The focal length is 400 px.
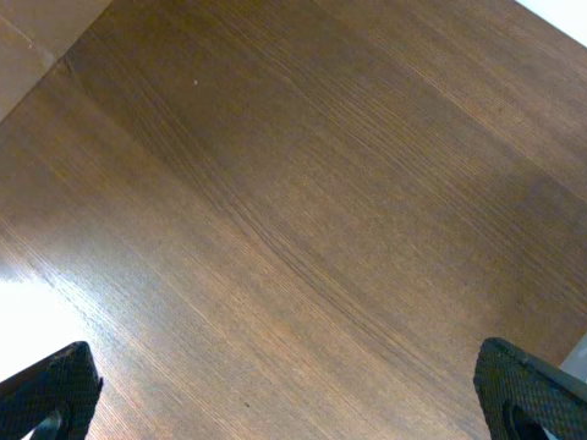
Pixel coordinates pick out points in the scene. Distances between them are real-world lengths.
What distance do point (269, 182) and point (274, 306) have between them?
14.2cm

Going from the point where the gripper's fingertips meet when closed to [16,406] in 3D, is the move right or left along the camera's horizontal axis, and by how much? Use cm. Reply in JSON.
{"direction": "left", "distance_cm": 4.6}

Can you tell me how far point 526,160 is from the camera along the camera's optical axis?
445mm

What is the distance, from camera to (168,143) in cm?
48.6

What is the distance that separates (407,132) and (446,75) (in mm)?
85

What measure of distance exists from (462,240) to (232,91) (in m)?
0.32

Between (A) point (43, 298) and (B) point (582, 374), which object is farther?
(A) point (43, 298)

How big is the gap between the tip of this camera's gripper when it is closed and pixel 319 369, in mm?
363

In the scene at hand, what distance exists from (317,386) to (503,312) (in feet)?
0.71

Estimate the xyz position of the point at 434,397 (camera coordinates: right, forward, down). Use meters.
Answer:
(0.150, 0.419, 0.188)

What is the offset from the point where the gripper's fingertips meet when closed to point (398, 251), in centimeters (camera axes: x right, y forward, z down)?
(11.8, 34.8, 0.1)

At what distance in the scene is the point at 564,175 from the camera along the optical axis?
1.442 feet

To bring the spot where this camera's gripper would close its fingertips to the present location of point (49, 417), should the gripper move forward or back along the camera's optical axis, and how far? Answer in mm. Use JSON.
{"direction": "back", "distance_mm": 17}

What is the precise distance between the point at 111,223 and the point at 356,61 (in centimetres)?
35.4

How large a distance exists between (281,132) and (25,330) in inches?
15.28

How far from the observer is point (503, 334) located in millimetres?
421

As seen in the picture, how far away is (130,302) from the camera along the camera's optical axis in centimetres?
46.2

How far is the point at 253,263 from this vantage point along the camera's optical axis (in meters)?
0.46

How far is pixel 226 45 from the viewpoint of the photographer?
1.634 ft

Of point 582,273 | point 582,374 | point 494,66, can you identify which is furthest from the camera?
point 494,66

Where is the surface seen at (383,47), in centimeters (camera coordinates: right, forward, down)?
(10.9, 48.0, -20.9)

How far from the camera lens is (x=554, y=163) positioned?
0.44m

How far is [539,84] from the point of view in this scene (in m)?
0.46

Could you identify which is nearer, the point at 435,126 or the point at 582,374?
the point at 582,374

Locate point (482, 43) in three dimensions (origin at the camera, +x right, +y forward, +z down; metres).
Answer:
(0.224, 0.470, -0.210)

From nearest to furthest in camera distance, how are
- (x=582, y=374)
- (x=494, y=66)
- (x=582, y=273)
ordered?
(x=582, y=374) < (x=582, y=273) < (x=494, y=66)

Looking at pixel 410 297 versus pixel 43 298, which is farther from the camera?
pixel 43 298
